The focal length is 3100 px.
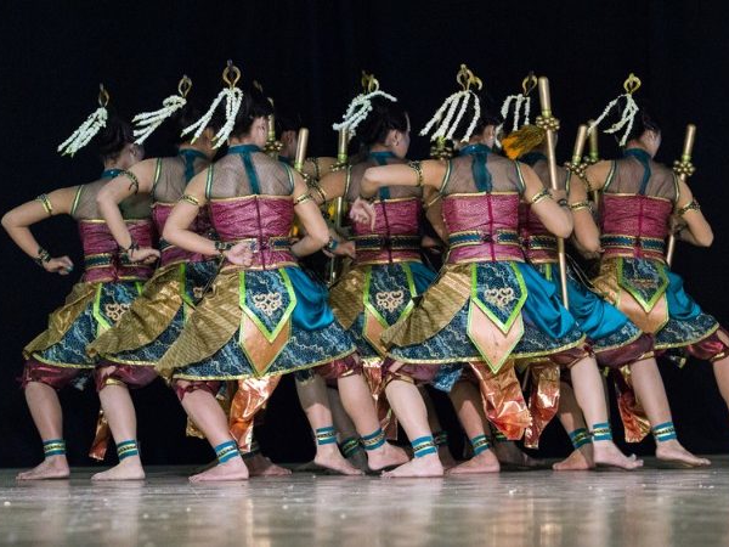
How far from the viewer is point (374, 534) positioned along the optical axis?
5.67 metres

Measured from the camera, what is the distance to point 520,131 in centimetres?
1119

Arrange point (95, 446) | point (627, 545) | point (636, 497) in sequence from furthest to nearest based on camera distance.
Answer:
point (95, 446), point (636, 497), point (627, 545)

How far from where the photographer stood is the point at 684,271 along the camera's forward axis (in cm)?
1325

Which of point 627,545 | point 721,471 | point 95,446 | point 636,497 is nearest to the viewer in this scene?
point 627,545

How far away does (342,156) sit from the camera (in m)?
11.4

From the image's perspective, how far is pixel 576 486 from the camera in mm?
8090

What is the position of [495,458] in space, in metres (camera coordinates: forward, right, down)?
(10.29, 0.43, 0.62)

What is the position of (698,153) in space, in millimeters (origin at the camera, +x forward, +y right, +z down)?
(13222, 1425, -511)

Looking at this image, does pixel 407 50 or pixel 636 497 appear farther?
pixel 407 50

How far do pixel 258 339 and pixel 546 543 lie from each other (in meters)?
4.32

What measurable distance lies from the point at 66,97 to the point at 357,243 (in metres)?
2.22

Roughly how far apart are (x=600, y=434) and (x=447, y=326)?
0.65m

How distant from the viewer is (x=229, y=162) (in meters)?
9.81

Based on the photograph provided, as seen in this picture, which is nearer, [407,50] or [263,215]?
[263,215]

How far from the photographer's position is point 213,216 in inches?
387

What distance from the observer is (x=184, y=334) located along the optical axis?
9769 mm

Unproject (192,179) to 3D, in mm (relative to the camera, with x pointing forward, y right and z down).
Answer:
(9874, -548, -300)

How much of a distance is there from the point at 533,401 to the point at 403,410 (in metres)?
1.14

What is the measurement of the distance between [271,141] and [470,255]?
1328mm

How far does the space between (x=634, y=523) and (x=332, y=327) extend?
13.2 ft

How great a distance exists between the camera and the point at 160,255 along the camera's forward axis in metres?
10.7
